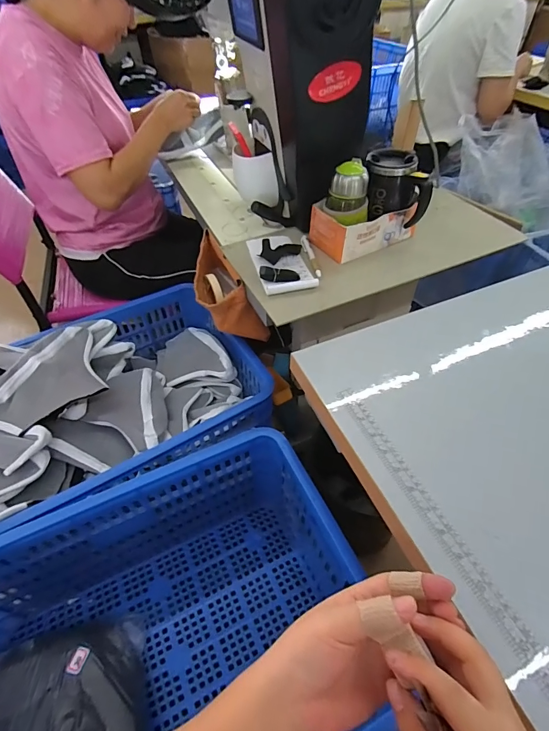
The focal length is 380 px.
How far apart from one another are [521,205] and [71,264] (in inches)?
57.69

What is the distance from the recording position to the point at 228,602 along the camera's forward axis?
73.5 cm

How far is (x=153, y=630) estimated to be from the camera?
0.698m

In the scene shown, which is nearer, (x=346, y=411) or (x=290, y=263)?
(x=346, y=411)

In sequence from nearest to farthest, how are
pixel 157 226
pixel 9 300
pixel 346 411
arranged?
pixel 346 411 → pixel 157 226 → pixel 9 300

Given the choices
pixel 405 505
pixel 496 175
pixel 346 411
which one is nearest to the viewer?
pixel 405 505

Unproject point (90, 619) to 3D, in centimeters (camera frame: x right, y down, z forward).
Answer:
(-34.9, 48.2, 71.4)

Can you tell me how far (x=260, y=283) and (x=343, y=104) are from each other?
0.302 meters

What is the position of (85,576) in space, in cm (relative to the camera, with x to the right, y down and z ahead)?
(-35.3, 39.4, 70.4)

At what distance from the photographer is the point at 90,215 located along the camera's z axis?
2.969 feet

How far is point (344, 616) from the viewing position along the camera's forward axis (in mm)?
259

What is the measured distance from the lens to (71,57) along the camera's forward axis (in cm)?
76.3

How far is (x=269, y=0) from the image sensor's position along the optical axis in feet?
1.667

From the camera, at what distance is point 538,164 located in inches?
51.99

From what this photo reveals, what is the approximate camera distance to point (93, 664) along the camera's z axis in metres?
0.604

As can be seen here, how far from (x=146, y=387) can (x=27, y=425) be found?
219mm

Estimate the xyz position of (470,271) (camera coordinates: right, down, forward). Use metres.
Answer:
(0.579, -0.279, 1.112)

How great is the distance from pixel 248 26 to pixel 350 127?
0.217m

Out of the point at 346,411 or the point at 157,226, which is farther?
the point at 157,226

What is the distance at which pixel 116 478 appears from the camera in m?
0.617

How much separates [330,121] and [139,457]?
0.632m

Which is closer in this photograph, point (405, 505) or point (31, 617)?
point (405, 505)

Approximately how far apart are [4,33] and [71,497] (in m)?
0.871
